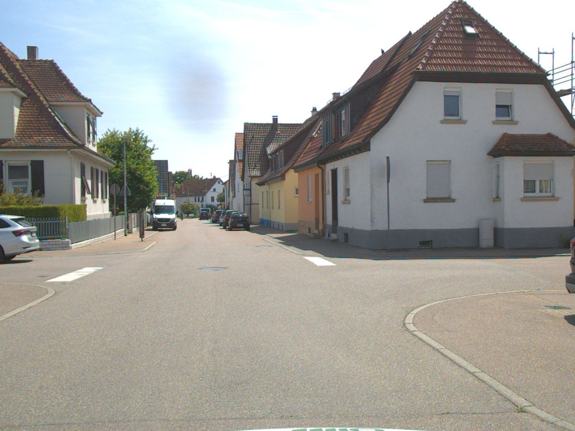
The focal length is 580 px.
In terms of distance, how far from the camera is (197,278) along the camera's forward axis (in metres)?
13.0

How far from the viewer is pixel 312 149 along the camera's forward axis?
109 ft

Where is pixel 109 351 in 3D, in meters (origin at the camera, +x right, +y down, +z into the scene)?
(-1.92, 1.40, 6.39)

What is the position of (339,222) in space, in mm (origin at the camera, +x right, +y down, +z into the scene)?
(2318, 279, 26022)

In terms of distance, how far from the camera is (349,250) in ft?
69.3

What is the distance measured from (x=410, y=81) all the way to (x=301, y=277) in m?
10.9

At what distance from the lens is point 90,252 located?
22.1m

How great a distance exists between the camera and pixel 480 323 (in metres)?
8.10

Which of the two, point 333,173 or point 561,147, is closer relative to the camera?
point 561,147

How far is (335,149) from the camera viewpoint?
25.9m

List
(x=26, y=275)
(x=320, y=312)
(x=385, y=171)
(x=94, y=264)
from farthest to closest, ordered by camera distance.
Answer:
1. (x=385, y=171)
2. (x=94, y=264)
3. (x=26, y=275)
4. (x=320, y=312)

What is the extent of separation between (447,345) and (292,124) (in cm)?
6345

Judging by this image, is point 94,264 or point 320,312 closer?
point 320,312

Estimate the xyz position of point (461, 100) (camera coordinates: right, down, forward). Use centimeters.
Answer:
(658, -414, 2191)

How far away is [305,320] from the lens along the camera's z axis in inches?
325

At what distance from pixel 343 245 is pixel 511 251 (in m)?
6.40

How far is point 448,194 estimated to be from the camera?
21.9 meters

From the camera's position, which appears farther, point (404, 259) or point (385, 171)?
point (385, 171)

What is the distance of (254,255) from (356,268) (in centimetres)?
555

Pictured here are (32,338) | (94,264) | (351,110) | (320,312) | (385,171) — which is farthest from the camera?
(351,110)

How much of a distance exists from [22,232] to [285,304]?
11.4m

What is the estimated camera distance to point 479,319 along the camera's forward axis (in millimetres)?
8337

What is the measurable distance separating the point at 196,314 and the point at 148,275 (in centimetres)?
557
